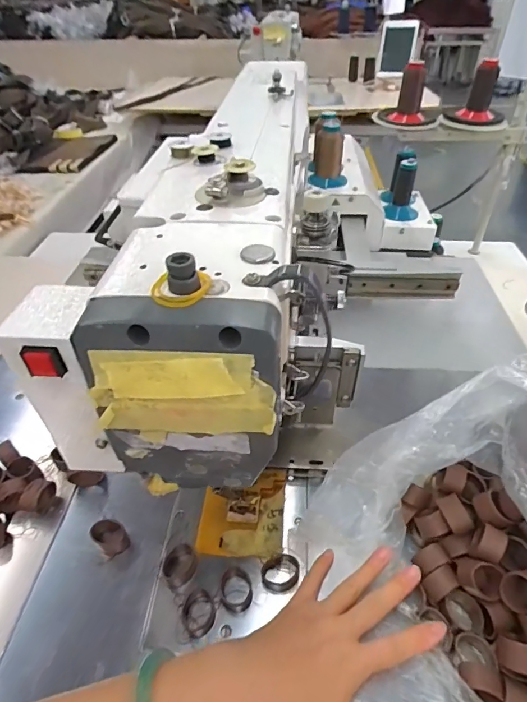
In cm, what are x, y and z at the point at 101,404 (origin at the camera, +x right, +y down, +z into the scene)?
(-9.3, 3.1, 24.4)

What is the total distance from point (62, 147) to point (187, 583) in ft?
5.935

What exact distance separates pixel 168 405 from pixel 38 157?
5.496 feet

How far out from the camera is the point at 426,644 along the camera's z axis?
0.299 m

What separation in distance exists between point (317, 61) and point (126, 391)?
238.7 centimetres

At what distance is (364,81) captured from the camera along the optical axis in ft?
6.529

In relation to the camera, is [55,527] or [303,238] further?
[55,527]

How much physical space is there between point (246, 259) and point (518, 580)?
31.6 centimetres

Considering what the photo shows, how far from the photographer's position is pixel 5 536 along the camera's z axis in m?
0.385

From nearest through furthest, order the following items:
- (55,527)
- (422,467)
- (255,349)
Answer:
(255,349) → (422,467) → (55,527)

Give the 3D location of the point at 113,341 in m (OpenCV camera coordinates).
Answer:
(-0.079, -0.005, 0.222)

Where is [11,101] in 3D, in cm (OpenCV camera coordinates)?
(-93.5, -92.6, 161.4)

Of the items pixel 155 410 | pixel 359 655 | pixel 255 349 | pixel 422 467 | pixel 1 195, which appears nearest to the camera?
pixel 255 349

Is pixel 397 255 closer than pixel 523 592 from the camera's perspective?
No

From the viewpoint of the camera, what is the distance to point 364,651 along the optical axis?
11.42 inches

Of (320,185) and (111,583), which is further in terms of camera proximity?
(320,185)

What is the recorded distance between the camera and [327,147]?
0.729 meters

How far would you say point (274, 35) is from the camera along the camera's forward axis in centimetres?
164.0

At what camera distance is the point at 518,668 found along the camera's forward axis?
0.278 metres

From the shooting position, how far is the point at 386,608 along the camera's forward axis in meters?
0.319

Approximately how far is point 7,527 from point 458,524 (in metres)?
0.406

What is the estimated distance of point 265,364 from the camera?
223mm

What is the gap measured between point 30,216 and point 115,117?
1031mm
